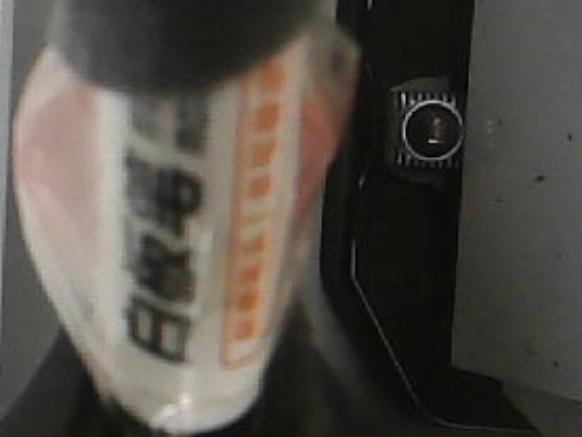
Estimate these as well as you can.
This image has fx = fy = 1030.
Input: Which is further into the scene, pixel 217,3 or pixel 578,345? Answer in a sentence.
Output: It would be pixel 578,345.
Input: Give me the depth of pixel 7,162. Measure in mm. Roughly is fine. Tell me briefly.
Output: Around 345 mm.
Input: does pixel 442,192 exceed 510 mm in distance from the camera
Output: yes
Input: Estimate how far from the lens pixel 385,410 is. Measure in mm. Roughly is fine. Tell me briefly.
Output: Close to 1076 mm.
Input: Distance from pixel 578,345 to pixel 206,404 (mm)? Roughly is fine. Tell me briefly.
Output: 629 mm or so.
